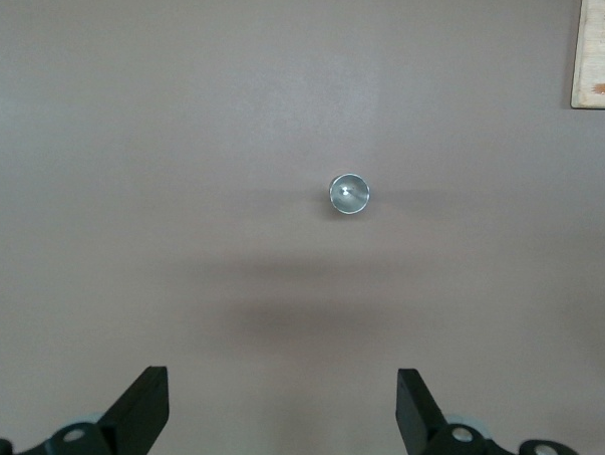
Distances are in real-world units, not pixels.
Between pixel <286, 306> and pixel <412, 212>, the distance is 24 centimetres.
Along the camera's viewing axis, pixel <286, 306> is 61 centimetres out.
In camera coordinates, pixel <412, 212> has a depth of 58 centimetres.
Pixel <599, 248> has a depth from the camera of 58 centimetres.
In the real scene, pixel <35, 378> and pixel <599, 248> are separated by 92 centimetres, point to point.
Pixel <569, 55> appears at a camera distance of 54 centimetres.
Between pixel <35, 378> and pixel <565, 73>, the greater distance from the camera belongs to pixel <35, 378>.
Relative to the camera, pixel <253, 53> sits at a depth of 55 centimetres.
